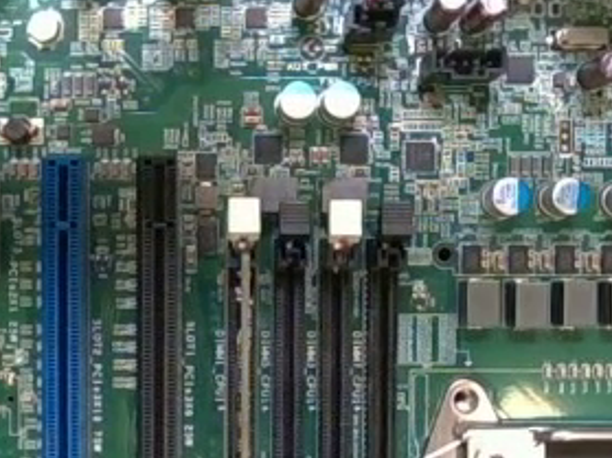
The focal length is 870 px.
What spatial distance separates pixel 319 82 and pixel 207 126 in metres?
0.027

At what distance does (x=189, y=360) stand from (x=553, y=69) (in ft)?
0.340

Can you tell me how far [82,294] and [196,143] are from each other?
42mm

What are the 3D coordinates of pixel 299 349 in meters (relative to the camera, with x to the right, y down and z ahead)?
(-0.002, 0.027, 0.190)

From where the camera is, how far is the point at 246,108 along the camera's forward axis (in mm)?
195

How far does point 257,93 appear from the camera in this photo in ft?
0.641

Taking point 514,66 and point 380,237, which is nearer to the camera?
point 380,237

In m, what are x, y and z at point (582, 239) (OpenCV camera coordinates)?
(0.061, 0.003, 0.201)

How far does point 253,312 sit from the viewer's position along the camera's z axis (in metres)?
0.190

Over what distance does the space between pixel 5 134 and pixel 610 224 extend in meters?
0.136

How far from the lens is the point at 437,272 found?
197mm

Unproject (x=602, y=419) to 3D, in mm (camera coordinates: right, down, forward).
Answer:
(65, 43, 199)

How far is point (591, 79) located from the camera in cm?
19.9

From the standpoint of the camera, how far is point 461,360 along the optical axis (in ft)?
0.645

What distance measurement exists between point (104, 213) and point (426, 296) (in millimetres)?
74

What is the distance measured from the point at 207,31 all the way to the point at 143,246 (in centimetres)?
5.0

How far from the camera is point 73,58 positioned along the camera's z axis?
0.192m

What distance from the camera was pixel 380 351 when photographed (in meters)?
0.192

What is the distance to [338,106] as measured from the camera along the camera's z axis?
0.189 meters
